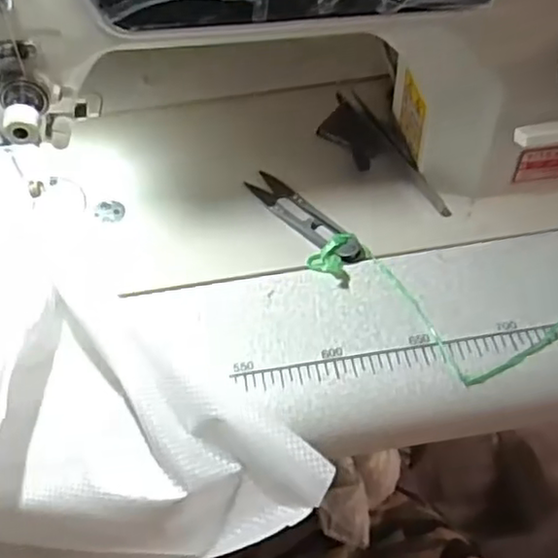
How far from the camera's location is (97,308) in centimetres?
36.9

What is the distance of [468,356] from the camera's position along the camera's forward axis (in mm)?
369

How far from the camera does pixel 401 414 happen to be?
1.179ft

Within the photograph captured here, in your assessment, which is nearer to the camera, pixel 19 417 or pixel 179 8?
pixel 179 8

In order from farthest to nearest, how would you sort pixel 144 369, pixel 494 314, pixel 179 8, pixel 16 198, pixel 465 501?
pixel 465 501 > pixel 16 198 > pixel 494 314 > pixel 144 369 > pixel 179 8

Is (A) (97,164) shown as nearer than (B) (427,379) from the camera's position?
No

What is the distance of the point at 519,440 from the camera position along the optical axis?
2.915 ft

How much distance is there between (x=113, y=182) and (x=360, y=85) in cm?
19.5

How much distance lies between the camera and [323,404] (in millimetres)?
357

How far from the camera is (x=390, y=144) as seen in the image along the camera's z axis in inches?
18.03

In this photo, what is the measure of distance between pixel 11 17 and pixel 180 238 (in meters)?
0.166

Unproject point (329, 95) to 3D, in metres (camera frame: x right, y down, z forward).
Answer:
(0.037, -0.136, 0.498)

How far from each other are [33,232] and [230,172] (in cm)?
13.6

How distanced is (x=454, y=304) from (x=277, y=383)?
113 mm

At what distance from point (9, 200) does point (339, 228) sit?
0.214 m

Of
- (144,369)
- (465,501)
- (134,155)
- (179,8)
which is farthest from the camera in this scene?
(465,501)

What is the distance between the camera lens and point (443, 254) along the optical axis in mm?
409

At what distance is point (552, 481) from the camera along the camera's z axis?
33.67 inches

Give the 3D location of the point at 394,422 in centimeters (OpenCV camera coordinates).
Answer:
(6.2, 7.7, 36.1)

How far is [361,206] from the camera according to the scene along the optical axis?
43.3 cm

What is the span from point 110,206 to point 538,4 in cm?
28.2

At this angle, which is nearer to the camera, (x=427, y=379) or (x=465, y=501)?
(x=427, y=379)

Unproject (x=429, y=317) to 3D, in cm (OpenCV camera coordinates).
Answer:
(8.6, 2.2, 38.4)
